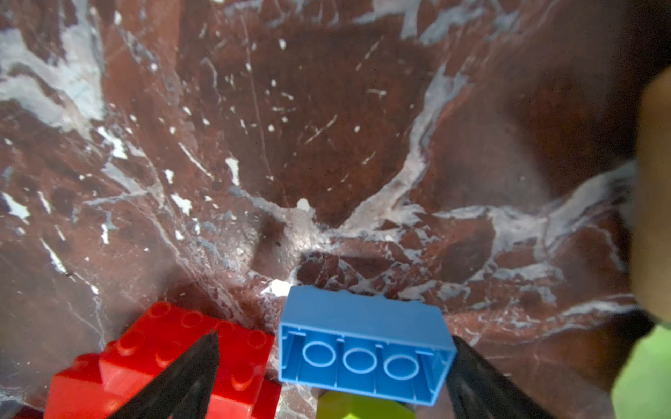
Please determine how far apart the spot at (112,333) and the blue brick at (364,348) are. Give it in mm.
147 mm
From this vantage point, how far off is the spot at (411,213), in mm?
90 mm
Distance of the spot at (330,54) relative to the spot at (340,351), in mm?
103 mm
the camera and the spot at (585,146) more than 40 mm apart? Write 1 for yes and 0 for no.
1
